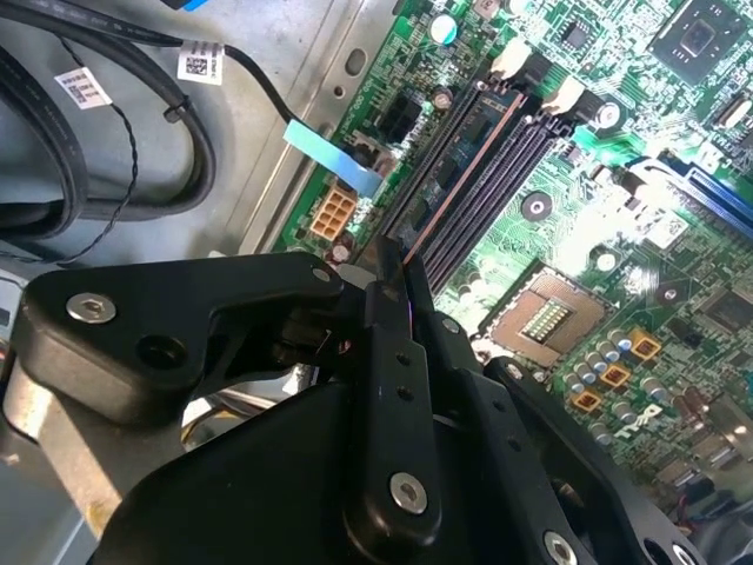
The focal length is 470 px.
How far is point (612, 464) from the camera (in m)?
0.096
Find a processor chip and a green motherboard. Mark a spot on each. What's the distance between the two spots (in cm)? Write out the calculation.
Processor chip: at (550, 312), depth ≈ 20.3 cm
Green motherboard: at (597, 265), depth ≈ 19.2 cm
Difference across the image ≈ 2.5 cm
Depth difference = 20.3 - 19.2 = 1.1 cm
Total distance = √(difference across the image² + depth difference²) = √(2.5² + 1.1²) = 2.7 cm
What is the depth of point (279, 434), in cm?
7.2
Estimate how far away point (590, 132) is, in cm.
16.7
